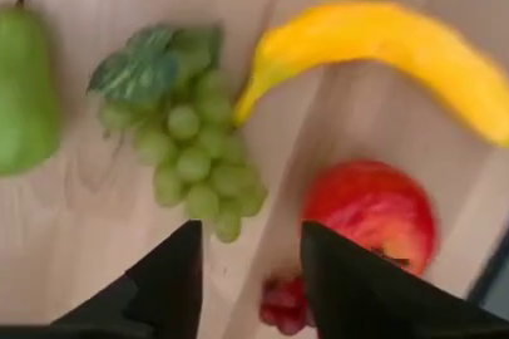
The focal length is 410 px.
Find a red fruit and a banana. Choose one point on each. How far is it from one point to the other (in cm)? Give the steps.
Red fruit: pixel (367, 201), depth ≈ 22.5 cm
Banana: pixel (359, 29), depth ≈ 21.8 cm
Offset across the image ≈ 9.4 cm
Depth offset = 22.5 - 21.8 = 0.7 cm
Total distance = sqrt(offset across the image^2 + depth offset^2) = sqrt(9.4^2 + 0.7^2) = 9.4 cm
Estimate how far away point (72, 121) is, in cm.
25.4
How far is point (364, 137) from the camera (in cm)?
27.5
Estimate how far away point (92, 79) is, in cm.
21.9
